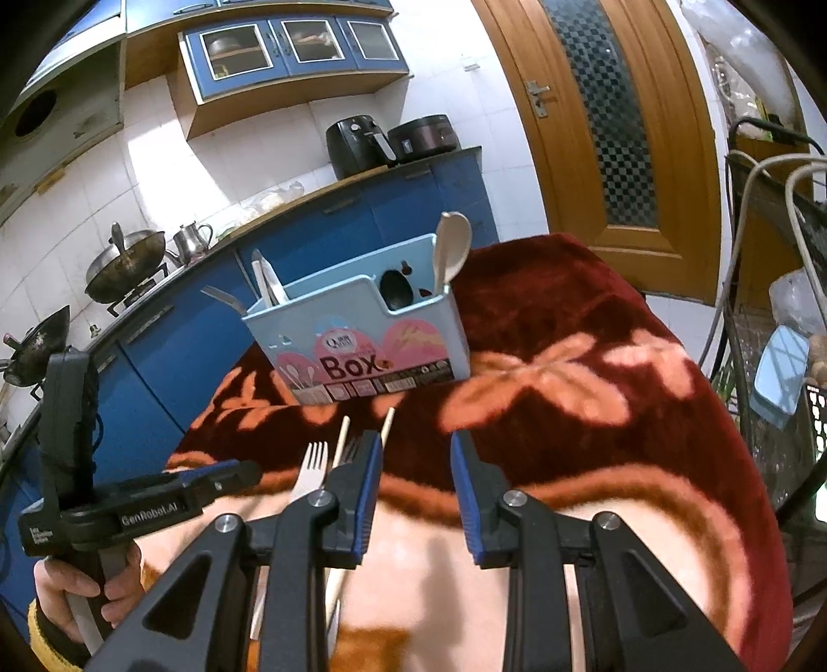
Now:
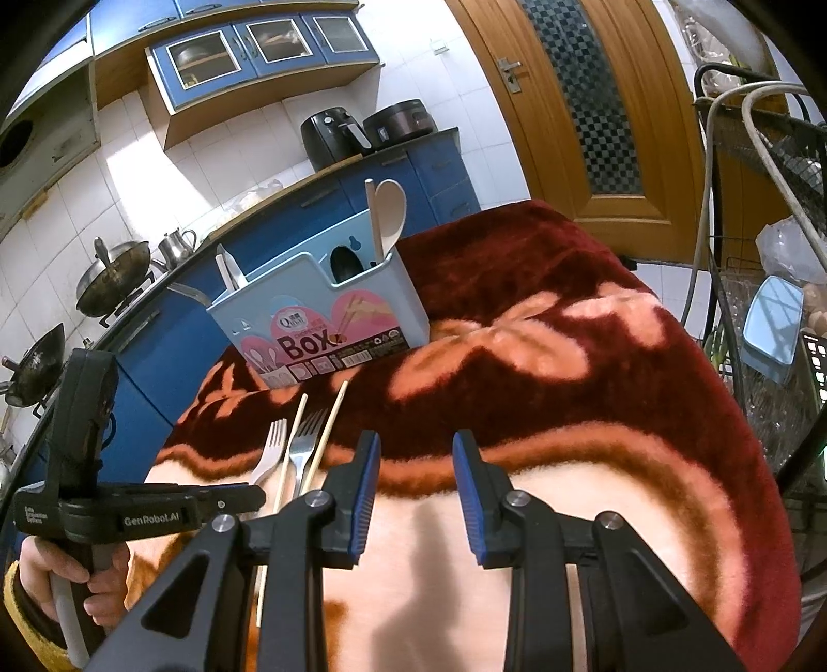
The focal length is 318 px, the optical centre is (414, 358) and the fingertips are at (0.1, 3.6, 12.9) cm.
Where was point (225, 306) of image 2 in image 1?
[264, 318]
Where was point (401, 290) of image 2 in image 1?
[453, 322]
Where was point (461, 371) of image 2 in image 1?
[512, 409]
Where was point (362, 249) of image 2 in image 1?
[413, 275]
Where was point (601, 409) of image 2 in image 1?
[640, 453]
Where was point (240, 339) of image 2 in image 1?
[276, 353]
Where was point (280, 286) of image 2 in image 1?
[330, 306]
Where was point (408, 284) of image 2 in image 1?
[456, 315]
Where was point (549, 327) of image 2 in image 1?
[593, 372]
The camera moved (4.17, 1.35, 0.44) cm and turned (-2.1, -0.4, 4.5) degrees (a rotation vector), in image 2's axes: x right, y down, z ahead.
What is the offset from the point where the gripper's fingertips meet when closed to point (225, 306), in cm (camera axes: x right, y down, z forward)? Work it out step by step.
Same point in image 1: (264, 318)
Lens distortion: too large to triangulate
Depth by eye ≈ 25.3 cm
Right of the camera ≈ -17.5 cm
Down from the camera ≈ -4.8 cm
From the fingertips = (right, down, depth) - fingertips = (-17.5, -4.8, 25.3) - (0.1, 3.6, 12.9) = (-17.6, -8.4, 12.4) cm
Would closing now pinch that exact spot? no
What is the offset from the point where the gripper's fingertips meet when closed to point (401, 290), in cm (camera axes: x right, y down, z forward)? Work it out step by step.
Same point in image 1: (453, 322)
Lens distortion: small
Without the rotation = (453, 322) rotated by (2.1, 0.4, -4.5) degrees = (452, 307)
Disparity in x = 452 - 401 = 51 px
Pixels from centre = 452 - 414 = 38 px
Depth = (focal length × move right - pixels from centre × move ahead) / disparity = (318 × 4.17 - 38 × 0.44) / 51 = (1326.06 - 16.72) / 51 = 1309.34 / 51 = 25.7 cm
Right of the camera = (x - centre x) × depth / focal length = (401 - 414) × 25.7 / 318 = -1.1 cm
Down from the camera = (y - centre y) × depth / focal length = (290 - 358) × 25.7 / 318 = -5.5 cm
From the fingertips = (right, down, depth) - fingertips = (-1.1, -5.5, 25.7) - (0.1, 3.6, 12.9) = (-1.2, -9.1, 12.8) cm
Would closing now pinch that exact spot? no
